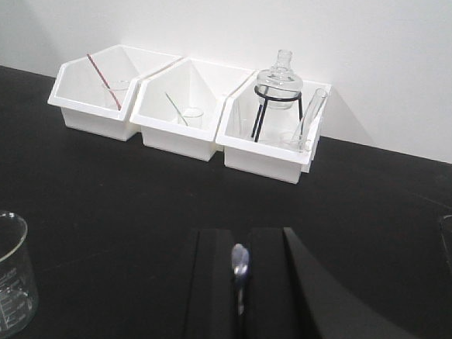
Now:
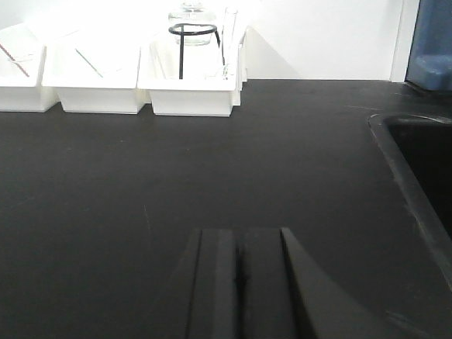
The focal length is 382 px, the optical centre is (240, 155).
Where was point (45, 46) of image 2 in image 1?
[138, 85]
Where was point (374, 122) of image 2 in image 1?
[446, 227]
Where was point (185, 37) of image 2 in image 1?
[269, 101]
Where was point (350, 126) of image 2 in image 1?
[420, 225]
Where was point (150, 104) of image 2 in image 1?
[221, 153]
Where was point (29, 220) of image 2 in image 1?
[100, 277]
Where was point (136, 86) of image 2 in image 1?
[213, 140]
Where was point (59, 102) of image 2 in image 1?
[140, 134]
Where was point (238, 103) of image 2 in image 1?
[307, 170]
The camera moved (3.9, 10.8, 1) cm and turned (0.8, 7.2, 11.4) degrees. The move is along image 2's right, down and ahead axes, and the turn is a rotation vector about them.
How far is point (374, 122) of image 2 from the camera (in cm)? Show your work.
In image 1: (446, 227)
Lens distortion: small
Corrected for the turn = (446, 227) rotated by (-0.8, -7.2, -11.4) degrees = (398, 193)
Disparity in y = 193 - 122 = 71 px
Pixels from centre = 193 - 155 = 38 px
Depth = (focal length × move down - pixels from centre × move ahead) / disparity = (382 × 10.8 - 38 × 1) / 71 = (4125.6 - 38) / 71 = 4087.6 / 71 = 57.6 cm
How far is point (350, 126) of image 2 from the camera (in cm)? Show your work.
In image 1: (420, 225)
Lens distortion: small
Corrected for the turn = (420, 225) rotated by (-0.8, -7.2, -11.4) degrees = (375, 196)
Disparity in y = 196 - 126 = 70 px
Pixels from centre = 196 - 155 = 41 px
Depth = (focal length × move down - pixels from centre × move ahead) / disparity = (382 × 10.8 - 41 × 1) / 70 = (4125.6 - 41) / 70 = 4084.6 / 70 = 58.4 cm
